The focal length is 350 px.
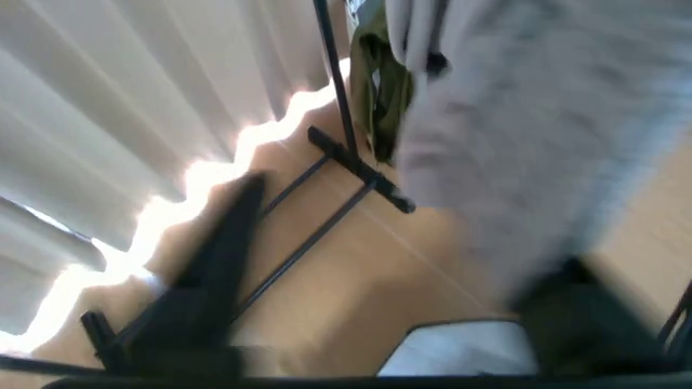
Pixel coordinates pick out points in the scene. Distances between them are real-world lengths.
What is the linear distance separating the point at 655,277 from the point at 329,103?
969 mm

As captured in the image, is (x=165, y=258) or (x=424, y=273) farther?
(x=165, y=258)

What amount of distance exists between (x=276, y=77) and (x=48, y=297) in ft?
2.784

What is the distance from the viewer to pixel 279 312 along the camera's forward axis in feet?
2.754

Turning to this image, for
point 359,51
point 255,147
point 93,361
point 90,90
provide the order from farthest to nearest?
1. point 255,147
2. point 93,361
3. point 90,90
4. point 359,51

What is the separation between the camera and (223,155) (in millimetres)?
1046

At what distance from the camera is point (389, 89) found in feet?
1.839

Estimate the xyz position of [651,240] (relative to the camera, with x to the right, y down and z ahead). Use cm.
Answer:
(72.6, 11.7, 83.0)

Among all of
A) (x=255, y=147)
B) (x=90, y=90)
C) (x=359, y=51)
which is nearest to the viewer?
(x=359, y=51)

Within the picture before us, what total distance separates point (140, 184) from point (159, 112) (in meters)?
0.201

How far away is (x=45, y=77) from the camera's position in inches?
25.73

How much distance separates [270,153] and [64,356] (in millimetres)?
741

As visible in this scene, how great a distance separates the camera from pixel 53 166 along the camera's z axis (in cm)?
76.4

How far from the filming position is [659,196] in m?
0.856

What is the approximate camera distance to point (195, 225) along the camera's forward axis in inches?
40.31

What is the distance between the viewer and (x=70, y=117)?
0.718 m

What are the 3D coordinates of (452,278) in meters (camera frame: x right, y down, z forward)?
(0.253, 0.200, 0.819)

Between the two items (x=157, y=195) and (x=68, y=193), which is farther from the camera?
(x=157, y=195)

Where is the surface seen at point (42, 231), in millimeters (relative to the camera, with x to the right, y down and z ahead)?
(-682, 94, 809)

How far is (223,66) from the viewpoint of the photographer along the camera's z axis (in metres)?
0.903

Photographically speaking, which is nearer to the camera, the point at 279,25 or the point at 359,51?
the point at 359,51

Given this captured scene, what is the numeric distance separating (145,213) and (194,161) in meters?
0.199

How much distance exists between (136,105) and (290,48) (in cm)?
43.7
